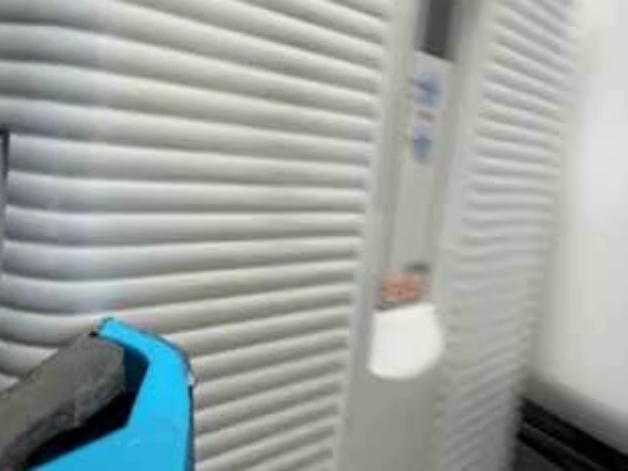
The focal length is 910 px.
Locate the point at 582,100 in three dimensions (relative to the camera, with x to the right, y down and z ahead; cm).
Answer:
(15.5, -7.8, 53.5)

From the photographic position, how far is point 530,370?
0.56 m

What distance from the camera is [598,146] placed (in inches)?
20.48

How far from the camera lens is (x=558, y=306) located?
540 millimetres

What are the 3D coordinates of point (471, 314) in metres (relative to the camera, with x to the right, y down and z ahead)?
(0.073, 0.036, 0.421)

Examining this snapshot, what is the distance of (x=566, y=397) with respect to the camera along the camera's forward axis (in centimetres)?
53.6

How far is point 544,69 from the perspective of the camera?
43.8 cm

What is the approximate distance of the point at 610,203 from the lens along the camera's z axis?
507 mm

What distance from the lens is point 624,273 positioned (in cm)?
49.4

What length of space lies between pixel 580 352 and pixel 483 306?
0.399 ft

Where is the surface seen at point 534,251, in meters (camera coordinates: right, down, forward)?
(0.112, 0.008, 0.470)

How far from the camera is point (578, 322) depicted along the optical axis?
0.53 metres

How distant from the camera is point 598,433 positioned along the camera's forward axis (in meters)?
0.52
